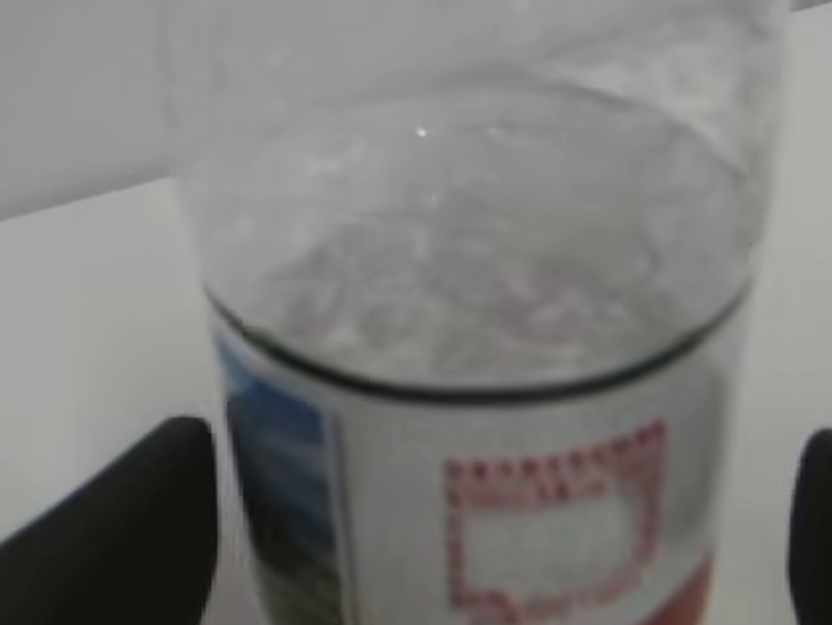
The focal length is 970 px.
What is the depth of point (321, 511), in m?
0.092
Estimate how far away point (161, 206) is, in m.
0.349
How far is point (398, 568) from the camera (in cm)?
9.1
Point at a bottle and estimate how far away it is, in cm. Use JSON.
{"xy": [471, 4], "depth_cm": 43.8}
